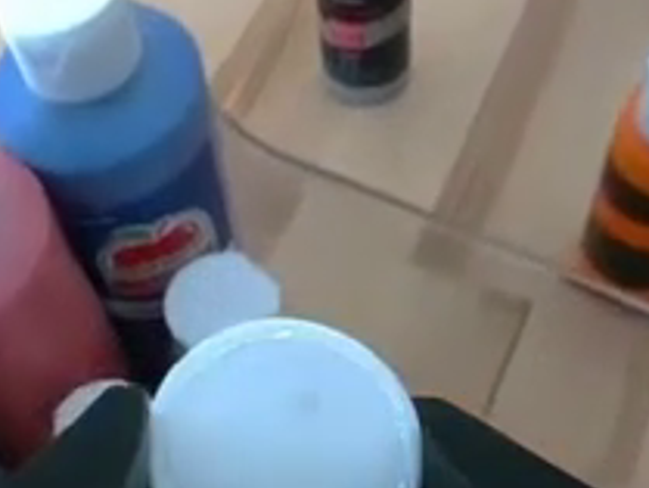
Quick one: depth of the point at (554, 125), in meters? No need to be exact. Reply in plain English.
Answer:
The range from the camera to the point at (554, 125) is 0.38 meters.
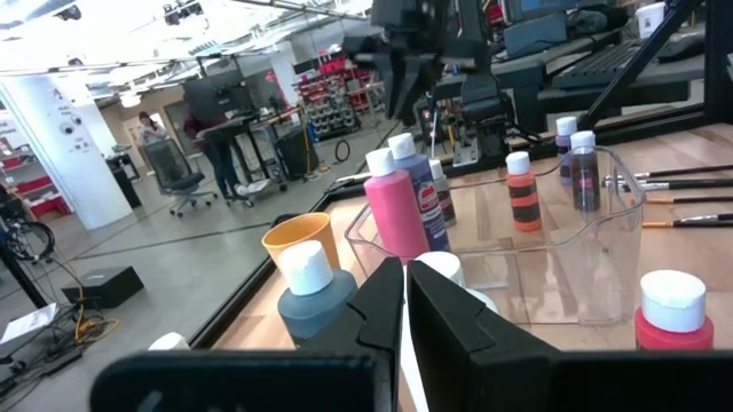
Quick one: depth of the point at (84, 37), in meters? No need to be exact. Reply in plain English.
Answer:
The range from the camera to the point at (84, 37) is 3.92 meters.
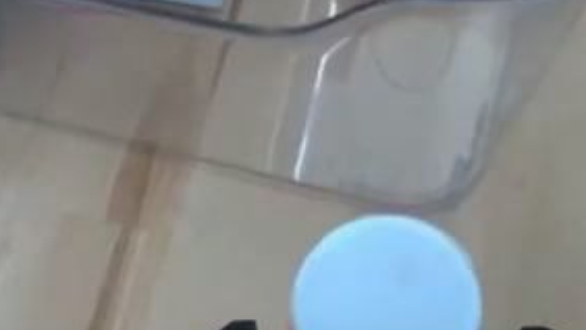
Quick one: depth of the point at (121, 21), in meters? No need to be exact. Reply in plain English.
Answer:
The range from the camera to the point at (121, 21) is 0.14 meters.
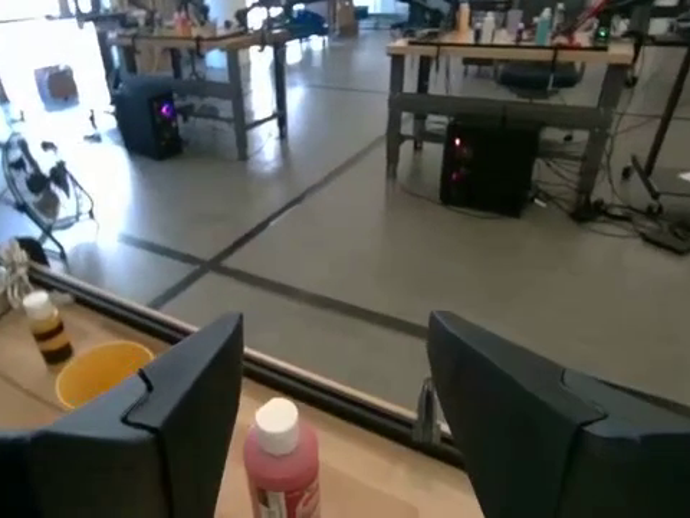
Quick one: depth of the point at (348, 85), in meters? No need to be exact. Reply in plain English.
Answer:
The range from the camera to the point at (348, 85) is 5.20 meters.
